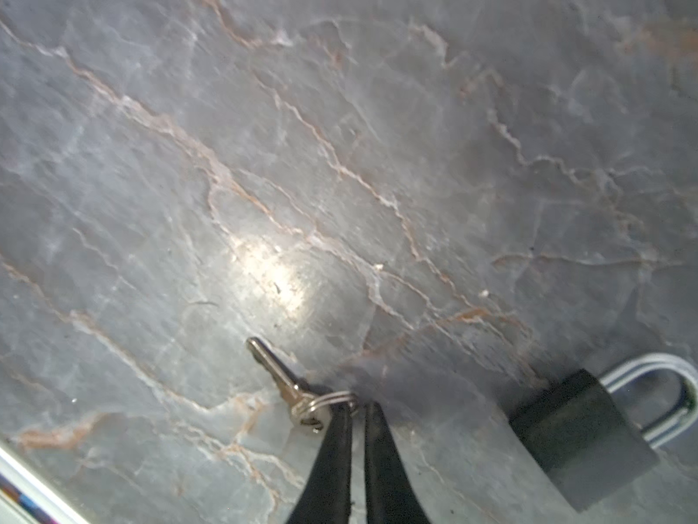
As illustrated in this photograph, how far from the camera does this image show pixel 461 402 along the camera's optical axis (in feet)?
0.33

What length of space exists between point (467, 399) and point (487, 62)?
9.7 centimetres

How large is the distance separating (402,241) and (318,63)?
0.06 metres

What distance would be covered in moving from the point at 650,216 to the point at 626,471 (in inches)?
2.80

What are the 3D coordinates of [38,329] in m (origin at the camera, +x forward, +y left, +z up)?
(0.110, 0.111, -0.022)

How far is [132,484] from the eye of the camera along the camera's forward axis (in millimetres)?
118

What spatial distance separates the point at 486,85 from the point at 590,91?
28 mm

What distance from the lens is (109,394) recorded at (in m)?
0.11

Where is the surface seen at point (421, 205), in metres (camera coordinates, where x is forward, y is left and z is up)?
(0.088, -0.022, 0.016)

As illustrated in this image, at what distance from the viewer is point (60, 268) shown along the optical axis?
0.10 meters

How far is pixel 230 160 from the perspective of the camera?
0.300ft

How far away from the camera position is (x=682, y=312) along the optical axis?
0.09 metres

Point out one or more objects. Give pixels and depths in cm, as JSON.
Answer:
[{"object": "dark padlock", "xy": [581, 439], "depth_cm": 8.5}, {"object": "table", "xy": [251, 182], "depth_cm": 9.2}, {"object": "key", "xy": [272, 368], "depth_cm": 10.3}]

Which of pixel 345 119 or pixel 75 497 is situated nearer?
pixel 345 119

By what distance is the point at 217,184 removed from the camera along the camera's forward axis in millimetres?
93

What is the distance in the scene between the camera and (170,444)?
0.372ft

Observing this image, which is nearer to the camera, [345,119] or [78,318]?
[345,119]
